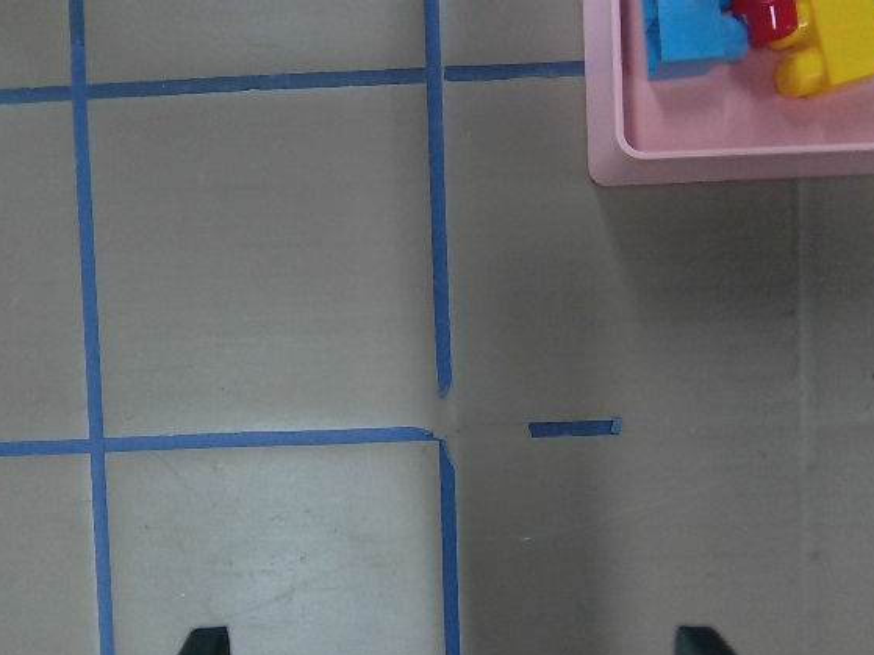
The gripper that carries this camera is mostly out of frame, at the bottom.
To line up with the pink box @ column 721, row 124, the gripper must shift right.
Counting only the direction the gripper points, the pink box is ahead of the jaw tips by 341 millimeters.
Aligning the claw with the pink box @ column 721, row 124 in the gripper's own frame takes 196 millimeters right and 188 millimeters up.
